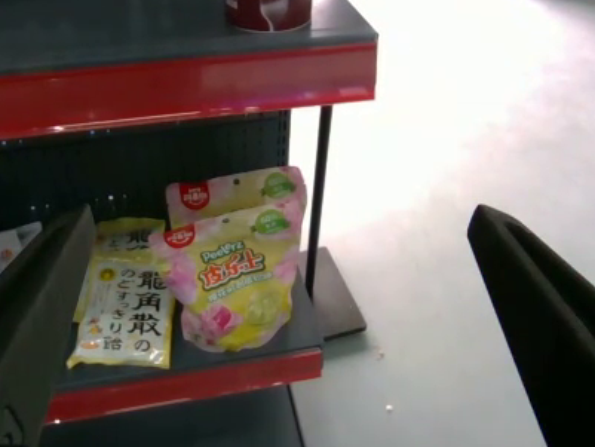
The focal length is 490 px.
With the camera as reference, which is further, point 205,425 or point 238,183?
point 205,425

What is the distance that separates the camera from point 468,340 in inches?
54.64

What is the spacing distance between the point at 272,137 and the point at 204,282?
31.5 centimetres

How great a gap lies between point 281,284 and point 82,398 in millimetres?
298

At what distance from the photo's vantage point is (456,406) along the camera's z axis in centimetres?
124.5

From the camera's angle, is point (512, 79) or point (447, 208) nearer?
point (447, 208)

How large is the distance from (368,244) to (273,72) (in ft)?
4.363

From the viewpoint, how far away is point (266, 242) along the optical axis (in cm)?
58.2

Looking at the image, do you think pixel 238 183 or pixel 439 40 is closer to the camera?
pixel 238 183

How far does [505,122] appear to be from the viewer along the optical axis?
2251 mm

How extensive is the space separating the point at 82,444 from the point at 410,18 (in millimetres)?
2847

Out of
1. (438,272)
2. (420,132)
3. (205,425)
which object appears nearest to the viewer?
(205,425)

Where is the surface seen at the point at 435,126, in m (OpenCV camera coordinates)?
(0.578, -0.409, 2.187)

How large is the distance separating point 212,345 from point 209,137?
328 millimetres

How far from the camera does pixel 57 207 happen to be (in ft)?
2.491

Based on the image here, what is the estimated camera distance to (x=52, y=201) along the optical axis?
755 mm

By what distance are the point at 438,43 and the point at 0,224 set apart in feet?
8.430

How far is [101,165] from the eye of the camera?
74.6 centimetres

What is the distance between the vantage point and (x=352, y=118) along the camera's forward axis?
219.6 cm

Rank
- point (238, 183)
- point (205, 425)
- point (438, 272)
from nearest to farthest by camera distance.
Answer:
point (238, 183) → point (205, 425) → point (438, 272)

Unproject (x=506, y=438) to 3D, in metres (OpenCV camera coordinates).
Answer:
(0.485, 0.506, 1.195)

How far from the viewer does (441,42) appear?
110.27 inches

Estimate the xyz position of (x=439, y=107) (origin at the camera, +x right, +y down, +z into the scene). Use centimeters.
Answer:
(62.9, -51.8, 230.6)
